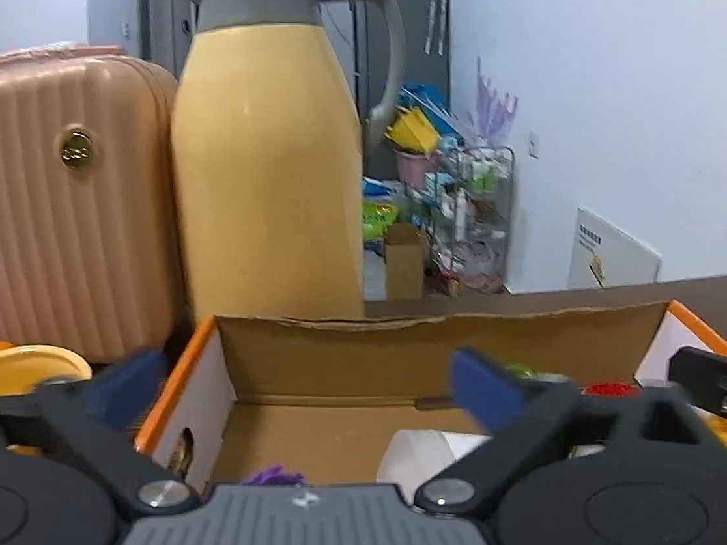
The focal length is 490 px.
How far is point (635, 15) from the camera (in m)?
0.905
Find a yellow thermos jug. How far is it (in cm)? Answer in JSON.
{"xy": [264, 116], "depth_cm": 29.6}
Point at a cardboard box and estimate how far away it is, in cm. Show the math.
Pixel: (406, 242)
Endpoints: (385, 261), (425, 261)
Apparent size = 425 - 385 = 40 px
Real size ≈ 16.9 cm
Depth = focal length · real size / apparent size = 490 · 16.9 / 40 = 207.0 cm
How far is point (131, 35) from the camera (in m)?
2.859
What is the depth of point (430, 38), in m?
2.640
